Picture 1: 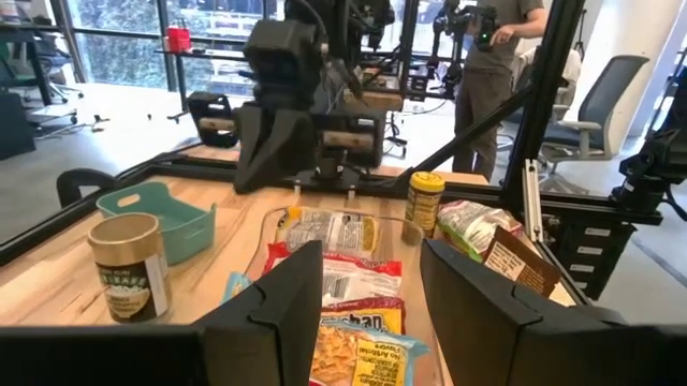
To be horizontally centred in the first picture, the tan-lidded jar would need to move right.
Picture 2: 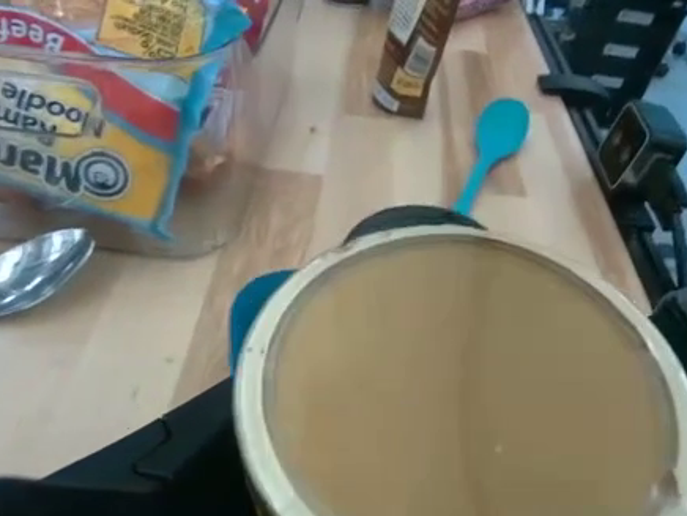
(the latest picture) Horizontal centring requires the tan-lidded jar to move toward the left.
